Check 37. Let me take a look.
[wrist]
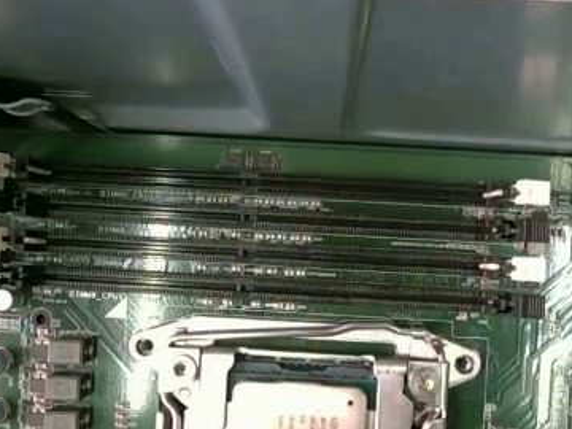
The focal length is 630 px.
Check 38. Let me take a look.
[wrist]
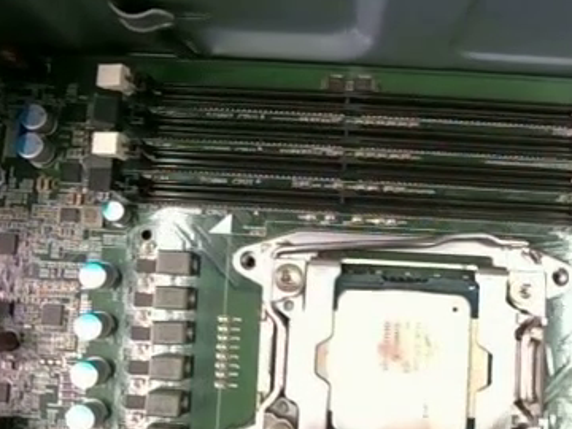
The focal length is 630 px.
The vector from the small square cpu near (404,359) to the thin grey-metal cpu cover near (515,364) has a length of 3 cm.
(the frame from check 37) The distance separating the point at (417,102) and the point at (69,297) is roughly 12 cm.
